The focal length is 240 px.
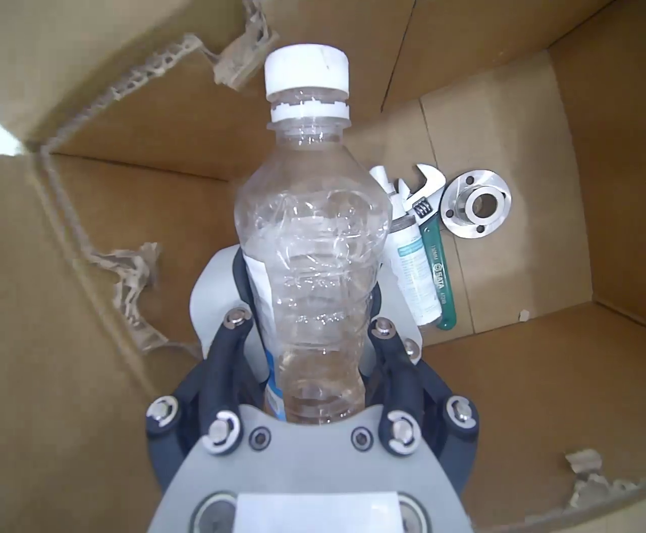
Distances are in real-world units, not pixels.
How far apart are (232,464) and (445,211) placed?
0.737ft

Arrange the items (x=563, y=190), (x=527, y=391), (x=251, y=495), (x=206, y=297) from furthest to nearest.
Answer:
(x=563, y=190) > (x=527, y=391) > (x=206, y=297) > (x=251, y=495)

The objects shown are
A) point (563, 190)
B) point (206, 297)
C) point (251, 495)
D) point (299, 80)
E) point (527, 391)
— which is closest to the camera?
point (251, 495)

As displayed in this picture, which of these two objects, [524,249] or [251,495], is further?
[524,249]

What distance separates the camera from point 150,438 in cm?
6.3

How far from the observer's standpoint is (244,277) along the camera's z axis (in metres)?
0.109

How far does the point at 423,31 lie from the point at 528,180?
0.555 ft

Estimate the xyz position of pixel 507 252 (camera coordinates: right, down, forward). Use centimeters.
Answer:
(18.0, -1.5, 21.7)

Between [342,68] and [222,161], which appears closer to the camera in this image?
[342,68]

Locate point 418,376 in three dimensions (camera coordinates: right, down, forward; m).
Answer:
(0.033, 0.034, 0.075)

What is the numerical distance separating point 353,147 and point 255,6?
157 millimetres

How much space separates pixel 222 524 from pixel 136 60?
0.432 feet

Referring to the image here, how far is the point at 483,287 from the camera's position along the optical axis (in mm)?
228

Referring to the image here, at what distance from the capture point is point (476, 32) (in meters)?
0.116

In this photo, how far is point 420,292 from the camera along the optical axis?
0.201m

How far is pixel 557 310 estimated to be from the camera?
224mm

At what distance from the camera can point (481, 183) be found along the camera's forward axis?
7.79 inches

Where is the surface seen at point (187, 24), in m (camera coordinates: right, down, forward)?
(-0.037, -0.071, 0.065)

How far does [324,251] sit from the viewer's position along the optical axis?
0.287 ft

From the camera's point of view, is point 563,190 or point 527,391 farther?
point 563,190

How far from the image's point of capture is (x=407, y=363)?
79mm

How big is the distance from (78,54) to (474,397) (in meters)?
0.274

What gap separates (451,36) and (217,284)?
170mm
